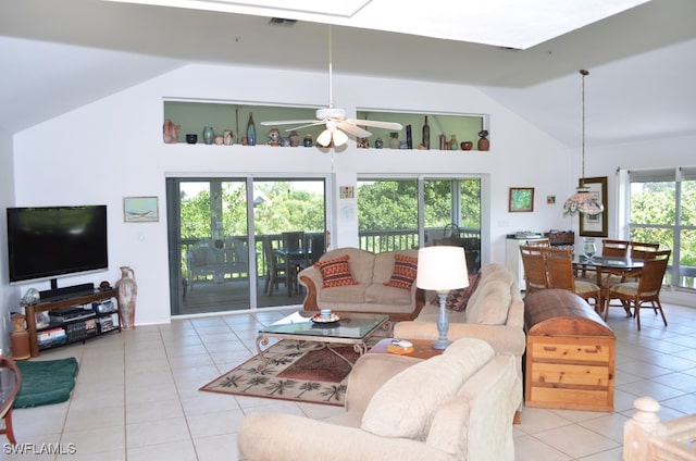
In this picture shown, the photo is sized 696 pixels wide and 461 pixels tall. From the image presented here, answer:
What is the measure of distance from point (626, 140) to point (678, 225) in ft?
5.37

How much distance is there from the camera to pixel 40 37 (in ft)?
14.2

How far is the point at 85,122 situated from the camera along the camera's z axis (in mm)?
6754

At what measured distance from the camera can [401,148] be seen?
8586 mm

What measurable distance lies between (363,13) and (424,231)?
23.5 feet

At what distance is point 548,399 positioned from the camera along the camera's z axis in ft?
13.4

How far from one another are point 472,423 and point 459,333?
189 centimetres

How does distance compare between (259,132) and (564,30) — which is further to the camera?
(259,132)

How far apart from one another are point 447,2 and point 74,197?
20.7ft

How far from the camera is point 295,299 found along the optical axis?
824cm

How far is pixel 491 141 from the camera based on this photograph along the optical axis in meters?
9.17

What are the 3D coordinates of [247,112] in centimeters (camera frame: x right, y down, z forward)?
(-153, -180, 775)

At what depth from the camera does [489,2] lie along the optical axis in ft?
6.24

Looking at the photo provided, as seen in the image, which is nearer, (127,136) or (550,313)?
(550,313)

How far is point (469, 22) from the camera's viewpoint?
83.9 inches

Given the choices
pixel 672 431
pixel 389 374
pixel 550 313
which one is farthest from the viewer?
pixel 550 313

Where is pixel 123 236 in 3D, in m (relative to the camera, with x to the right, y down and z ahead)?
(-3.10, 0.08, 7.02)

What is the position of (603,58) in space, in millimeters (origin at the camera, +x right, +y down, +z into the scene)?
(3291, -2224, 6566)

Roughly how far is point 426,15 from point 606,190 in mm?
8148

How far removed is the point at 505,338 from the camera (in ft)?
12.3

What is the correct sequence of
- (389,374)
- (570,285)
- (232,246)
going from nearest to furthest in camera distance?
(389,374), (570,285), (232,246)

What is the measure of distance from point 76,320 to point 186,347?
1386 mm
